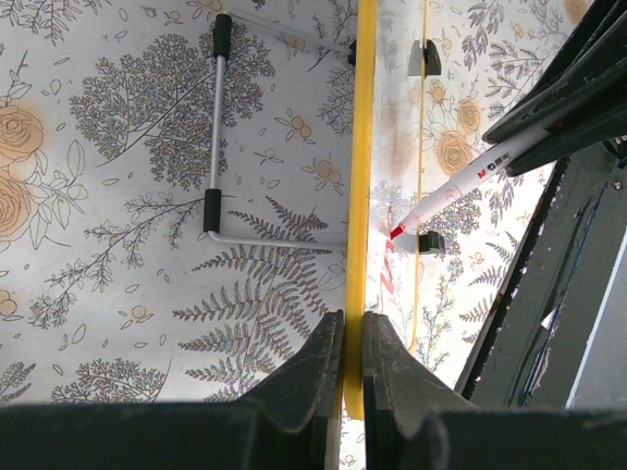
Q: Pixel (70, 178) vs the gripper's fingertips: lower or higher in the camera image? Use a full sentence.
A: In the camera image, pixel (70, 178) appears higher than the gripper's fingertips.
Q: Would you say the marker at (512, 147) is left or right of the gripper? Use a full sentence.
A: The side of the gripper that the marker at (512, 147) is on is the right.
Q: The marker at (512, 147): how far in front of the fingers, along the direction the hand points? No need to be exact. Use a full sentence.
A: Along where the gripper points, the separation between its tips and the marker at (512, 147) is 0.08 metres.
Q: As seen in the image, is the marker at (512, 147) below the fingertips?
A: No.
